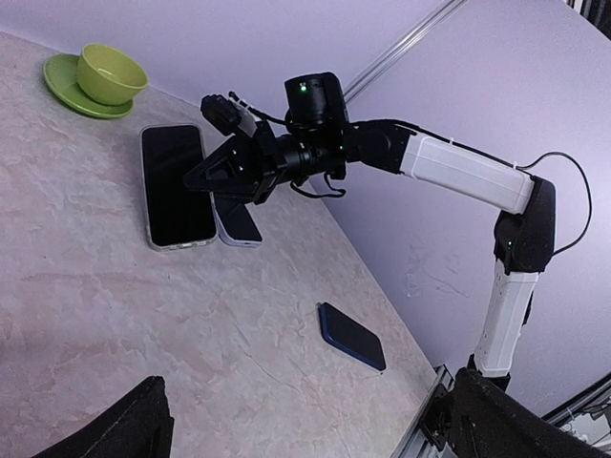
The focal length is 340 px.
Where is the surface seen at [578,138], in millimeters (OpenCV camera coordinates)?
(647, -216, 602)

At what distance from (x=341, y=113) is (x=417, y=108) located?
527mm

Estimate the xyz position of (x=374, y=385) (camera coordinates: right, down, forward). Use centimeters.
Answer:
(10.0, 23.0, 45.4)

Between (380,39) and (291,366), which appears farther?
(380,39)

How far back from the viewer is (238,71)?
0.666m

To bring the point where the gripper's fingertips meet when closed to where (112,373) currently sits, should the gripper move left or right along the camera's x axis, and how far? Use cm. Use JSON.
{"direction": "left", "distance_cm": 14.2}

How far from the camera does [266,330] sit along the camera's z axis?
0.372 meters

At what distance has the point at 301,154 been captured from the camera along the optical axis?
38.9cm

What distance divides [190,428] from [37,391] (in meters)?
0.118

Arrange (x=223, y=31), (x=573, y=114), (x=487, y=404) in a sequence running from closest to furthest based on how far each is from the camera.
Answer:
(x=487, y=404)
(x=223, y=31)
(x=573, y=114)

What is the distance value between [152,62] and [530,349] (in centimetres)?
100.6

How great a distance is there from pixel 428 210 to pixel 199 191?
605mm

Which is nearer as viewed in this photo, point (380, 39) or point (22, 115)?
point (22, 115)

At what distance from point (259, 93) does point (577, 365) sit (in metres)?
0.998

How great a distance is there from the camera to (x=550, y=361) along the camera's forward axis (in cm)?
60.1

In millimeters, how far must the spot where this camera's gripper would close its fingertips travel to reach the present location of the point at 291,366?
285

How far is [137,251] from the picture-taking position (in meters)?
0.300

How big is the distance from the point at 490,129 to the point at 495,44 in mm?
256

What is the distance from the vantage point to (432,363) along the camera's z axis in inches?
29.56

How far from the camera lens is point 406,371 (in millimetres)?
568

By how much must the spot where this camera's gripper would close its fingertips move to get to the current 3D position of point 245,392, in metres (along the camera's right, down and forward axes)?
(-0.058, 0.101, 0.192)

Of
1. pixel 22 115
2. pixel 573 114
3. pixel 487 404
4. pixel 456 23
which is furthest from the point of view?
pixel 456 23

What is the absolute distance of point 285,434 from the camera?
0.282m

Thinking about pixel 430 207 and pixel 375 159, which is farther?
pixel 430 207

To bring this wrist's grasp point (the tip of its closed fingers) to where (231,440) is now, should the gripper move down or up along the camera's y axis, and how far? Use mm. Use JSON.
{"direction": "down", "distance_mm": 124}

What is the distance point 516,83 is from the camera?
686 millimetres

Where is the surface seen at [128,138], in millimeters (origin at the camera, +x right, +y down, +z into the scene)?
(-238, -121, 398)
